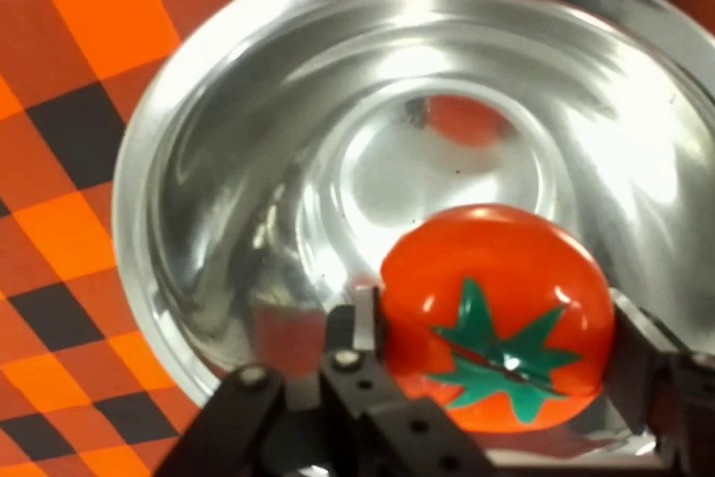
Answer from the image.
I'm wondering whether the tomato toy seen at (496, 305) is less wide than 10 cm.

yes

